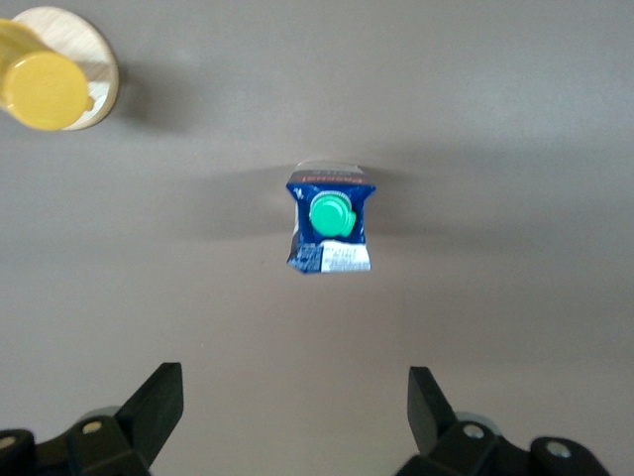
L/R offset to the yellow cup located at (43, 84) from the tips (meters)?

left 0.220

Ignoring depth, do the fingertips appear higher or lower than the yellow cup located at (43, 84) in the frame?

lower

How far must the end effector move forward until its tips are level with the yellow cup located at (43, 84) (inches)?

6.6

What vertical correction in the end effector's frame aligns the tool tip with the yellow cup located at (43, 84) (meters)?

up 0.179

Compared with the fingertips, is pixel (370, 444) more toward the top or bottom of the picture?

bottom

